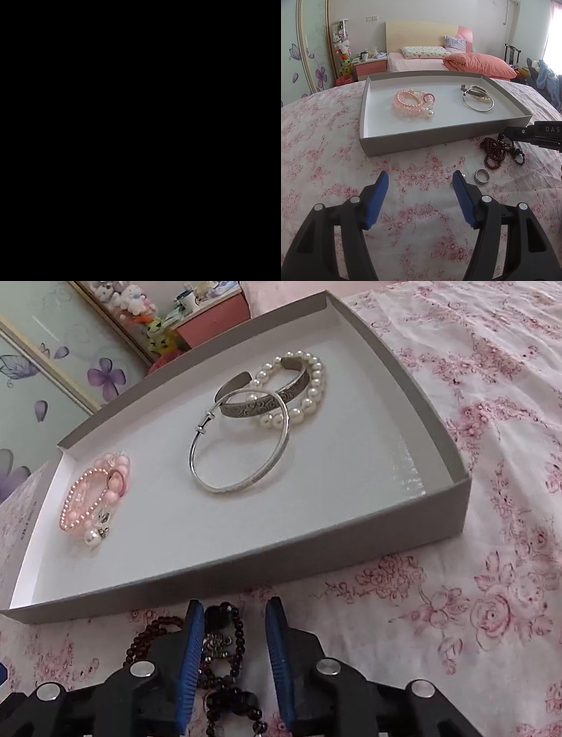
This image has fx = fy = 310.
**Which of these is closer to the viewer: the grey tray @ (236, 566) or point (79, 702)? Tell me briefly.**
Point (79, 702), it seems.

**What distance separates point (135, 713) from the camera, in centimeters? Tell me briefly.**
Its depth is about 5.6 centimeters.

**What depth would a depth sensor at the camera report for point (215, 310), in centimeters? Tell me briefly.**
I'd estimate 149.7 centimeters.

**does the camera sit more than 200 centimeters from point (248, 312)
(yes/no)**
No

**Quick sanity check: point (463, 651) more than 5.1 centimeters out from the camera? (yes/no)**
Yes

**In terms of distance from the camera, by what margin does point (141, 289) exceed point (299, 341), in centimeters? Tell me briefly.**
131.4 centimeters.

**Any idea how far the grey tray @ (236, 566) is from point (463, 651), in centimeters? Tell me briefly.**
Approximately 8.9 centimeters.

